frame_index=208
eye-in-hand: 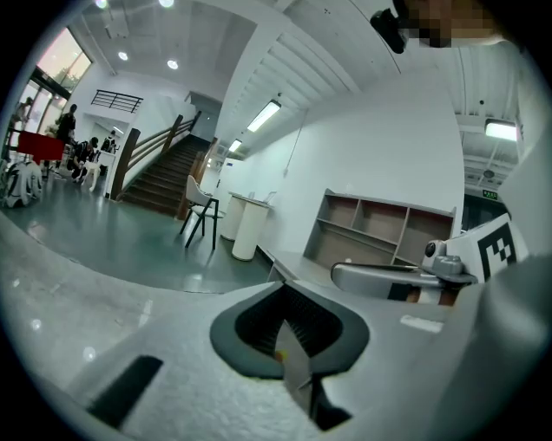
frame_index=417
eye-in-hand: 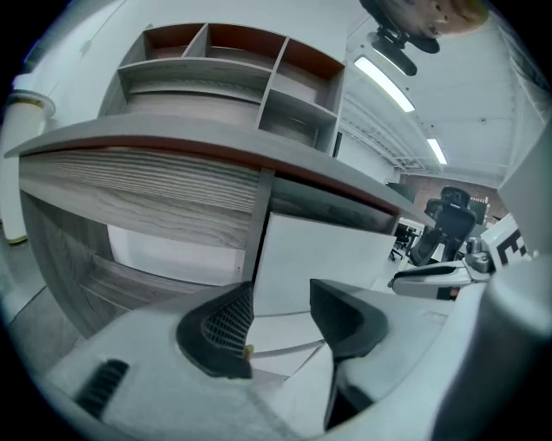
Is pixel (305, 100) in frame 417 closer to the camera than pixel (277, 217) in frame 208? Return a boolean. True
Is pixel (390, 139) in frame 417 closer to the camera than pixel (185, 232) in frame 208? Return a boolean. False
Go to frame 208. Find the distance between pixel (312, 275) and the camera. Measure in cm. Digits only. 71.4
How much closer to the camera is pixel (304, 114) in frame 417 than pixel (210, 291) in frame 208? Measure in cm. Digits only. 45.4
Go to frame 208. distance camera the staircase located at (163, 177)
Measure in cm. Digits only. 240.5
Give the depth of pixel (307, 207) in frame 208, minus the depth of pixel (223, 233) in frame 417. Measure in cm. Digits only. 124.8
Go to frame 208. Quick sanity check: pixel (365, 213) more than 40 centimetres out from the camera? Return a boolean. True
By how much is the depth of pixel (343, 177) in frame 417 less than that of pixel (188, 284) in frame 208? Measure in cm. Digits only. 73.6
